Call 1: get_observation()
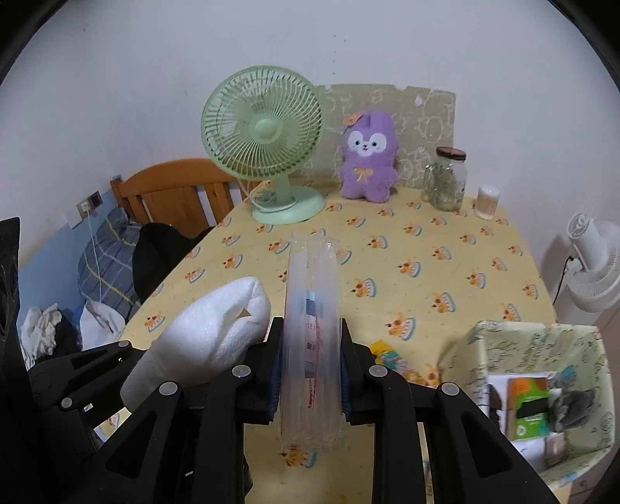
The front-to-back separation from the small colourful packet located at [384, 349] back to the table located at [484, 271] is 8.9 cm.
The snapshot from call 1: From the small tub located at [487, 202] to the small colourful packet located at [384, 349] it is 43.8 cm.
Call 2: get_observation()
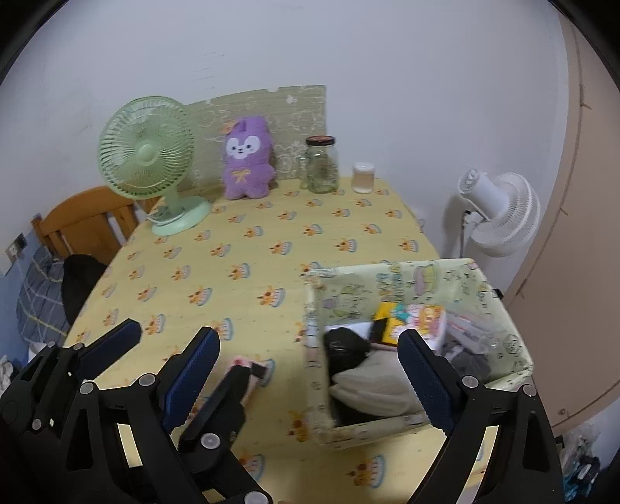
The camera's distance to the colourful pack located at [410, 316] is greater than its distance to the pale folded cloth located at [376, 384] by 7.2 cm.
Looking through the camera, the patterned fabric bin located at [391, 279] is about 23.5 cm away.
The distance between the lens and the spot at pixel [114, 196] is 61.1 cm.
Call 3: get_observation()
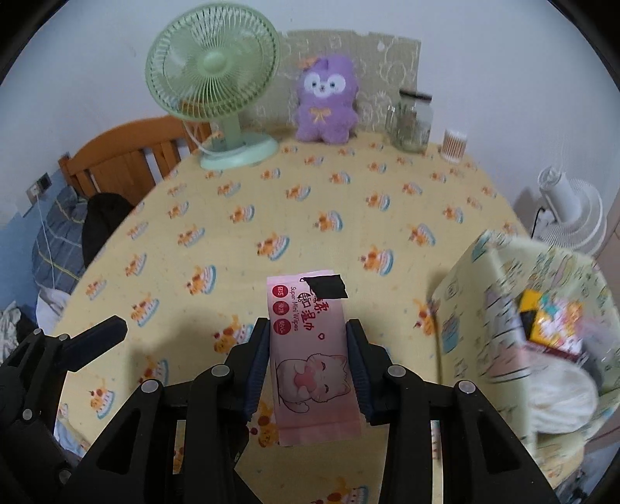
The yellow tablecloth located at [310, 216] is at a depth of 29.9 cm.
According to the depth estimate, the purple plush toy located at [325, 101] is 40.7 cm from the camera.
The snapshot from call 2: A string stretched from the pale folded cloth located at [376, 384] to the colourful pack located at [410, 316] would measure 9.5 cm.
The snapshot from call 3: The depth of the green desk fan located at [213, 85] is 25.8 cm.
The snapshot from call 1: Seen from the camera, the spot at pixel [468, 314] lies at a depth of 26.7 cm.
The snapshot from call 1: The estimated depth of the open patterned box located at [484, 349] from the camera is 13.4 cm.
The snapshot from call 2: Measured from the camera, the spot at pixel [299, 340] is 28.2 cm away.
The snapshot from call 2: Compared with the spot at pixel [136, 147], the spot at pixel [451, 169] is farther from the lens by 32.4 cm.
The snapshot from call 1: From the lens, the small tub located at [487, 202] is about 41.3 cm away.
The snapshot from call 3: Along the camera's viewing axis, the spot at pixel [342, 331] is 11.3 cm out.
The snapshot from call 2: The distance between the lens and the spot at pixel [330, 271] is 22.6 cm.
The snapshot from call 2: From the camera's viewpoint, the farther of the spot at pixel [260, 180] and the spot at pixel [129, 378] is the spot at pixel [260, 180].
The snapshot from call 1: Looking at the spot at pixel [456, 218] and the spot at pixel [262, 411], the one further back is the spot at pixel [456, 218].
